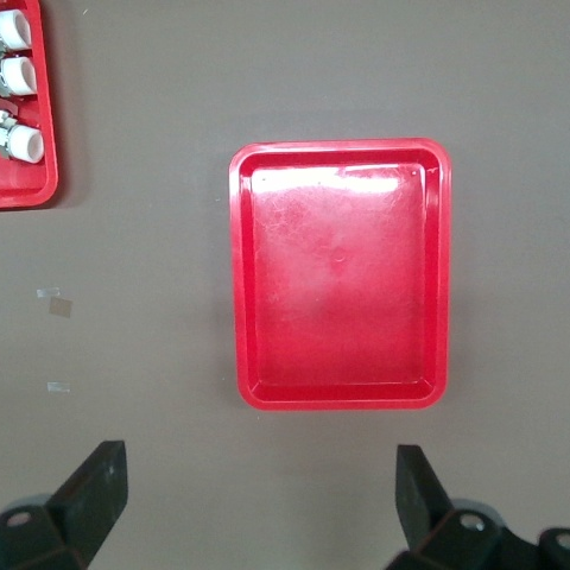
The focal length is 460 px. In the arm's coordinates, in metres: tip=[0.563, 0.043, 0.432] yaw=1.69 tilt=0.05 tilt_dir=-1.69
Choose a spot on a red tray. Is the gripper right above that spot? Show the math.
Red tray: at (339, 225)
Where the gripper would land: (301, 298)
Gap right in the picture ~ 0.048 m
Gap up in the picture ~ 0.093 m
Picture right, in the arm's axes = (cos(yaw), sin(yaw)) = (cos(1.69), sin(1.69)) = (-0.119, 0.993)
Picture up, in the arm's axes = (-sin(yaw), cos(yaw)) = (-0.993, -0.119)
Move = gap right * picture right + gap up * picture up = 0.048 * (-0.119, 0.993) + 0.093 * (-0.993, -0.119) = (-0.098, 0.037) m
Goal = tip + move = (0.563, 0.043) + (-0.098, 0.037) = (0.465, 0.080) m
Length of the move = sqrt((-0.098)**2 + 0.037**2) = 0.105 m
Lined up (within 0.02 m)? 0.105 >= 0.02, so no
